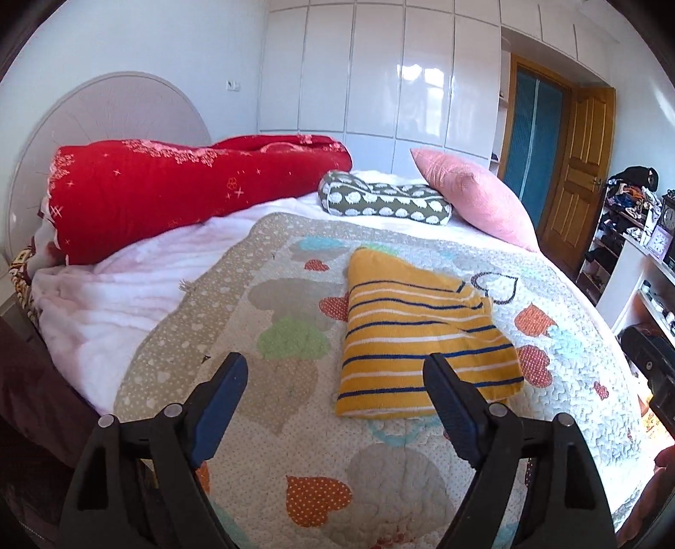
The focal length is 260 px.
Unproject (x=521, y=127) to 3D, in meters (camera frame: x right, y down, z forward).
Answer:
(2.159, -1.743, 2.143)

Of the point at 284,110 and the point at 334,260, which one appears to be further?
the point at 284,110

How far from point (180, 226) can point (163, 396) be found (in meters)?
0.531

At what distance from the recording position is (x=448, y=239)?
0.687 metres

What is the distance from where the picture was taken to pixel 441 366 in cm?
9.2

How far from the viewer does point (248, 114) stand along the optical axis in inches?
78.25

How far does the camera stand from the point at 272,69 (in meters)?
1.832

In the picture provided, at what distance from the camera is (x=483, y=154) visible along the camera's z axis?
1844 millimetres

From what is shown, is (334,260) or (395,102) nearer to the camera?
(334,260)

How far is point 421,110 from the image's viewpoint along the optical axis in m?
1.788

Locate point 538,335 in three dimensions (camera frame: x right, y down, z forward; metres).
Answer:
(0.359, 0.105, 0.357)

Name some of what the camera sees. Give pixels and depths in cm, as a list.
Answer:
- heart-patterned quilt (295,445): 20.9 cm
- green patterned bolster (385,202): 74.8 cm
- red rolled duvet (188,189): 57.5 cm
- pink pillow (474,198): 60.1 cm

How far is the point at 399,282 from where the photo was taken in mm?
367

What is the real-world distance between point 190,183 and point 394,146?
6.205ft

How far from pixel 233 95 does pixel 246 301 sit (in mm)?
2140

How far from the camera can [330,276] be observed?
0.476m

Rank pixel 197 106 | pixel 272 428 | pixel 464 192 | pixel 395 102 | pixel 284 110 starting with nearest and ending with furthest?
pixel 272 428, pixel 464 192, pixel 197 106, pixel 395 102, pixel 284 110

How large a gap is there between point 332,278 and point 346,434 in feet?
0.956
